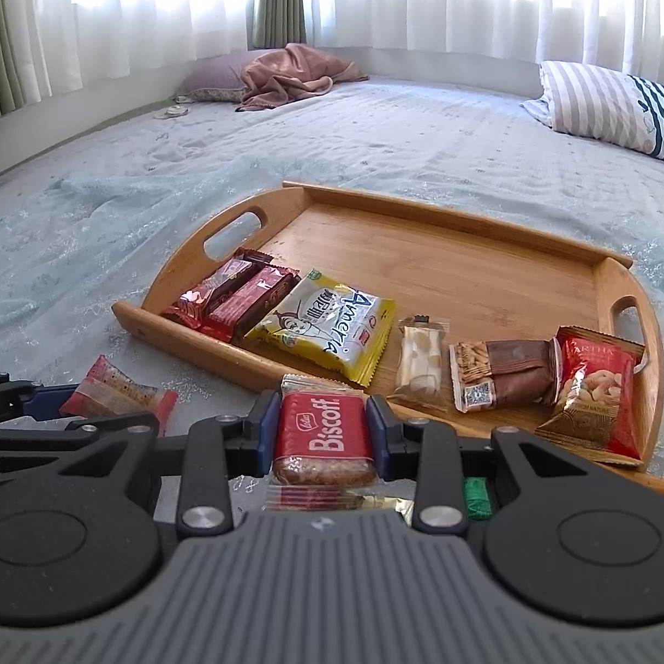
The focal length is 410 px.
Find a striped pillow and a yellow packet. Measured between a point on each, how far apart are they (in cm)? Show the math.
Striped pillow: pixel (635, 113), depth ~ 77.3 cm
Yellow packet: pixel (327, 322), depth ~ 25.8 cm
Difference in the image plane ~ 99.5 cm
Depth difference = 77.3 - 25.8 = 51.5 cm
Straight-line distance = sqrt(difference in the image plane**2 + depth difference**2) = sqrt(99.5**2 + 51.5**2) = 112.0 cm
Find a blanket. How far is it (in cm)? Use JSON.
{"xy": [290, 73], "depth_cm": 111.5}
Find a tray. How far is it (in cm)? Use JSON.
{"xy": [502, 281], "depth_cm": 31.3}
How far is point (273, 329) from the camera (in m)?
0.25
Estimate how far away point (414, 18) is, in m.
1.29
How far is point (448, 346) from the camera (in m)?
0.25
